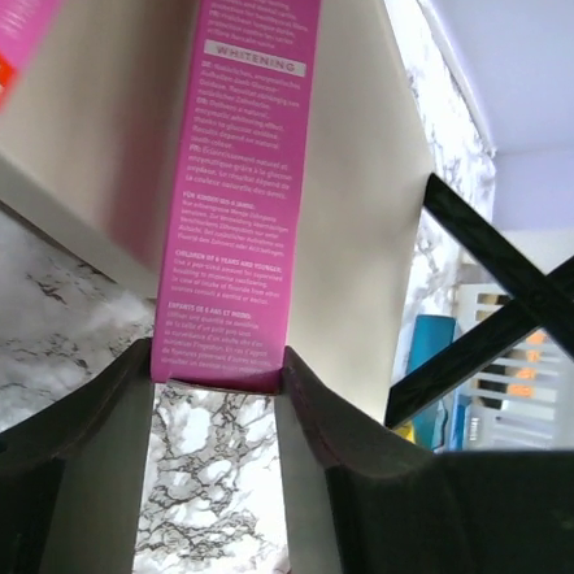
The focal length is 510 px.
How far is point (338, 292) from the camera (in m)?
0.287
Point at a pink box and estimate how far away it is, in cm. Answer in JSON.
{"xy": [237, 200], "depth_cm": 13.1}
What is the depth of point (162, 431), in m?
0.213
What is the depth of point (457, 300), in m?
0.678
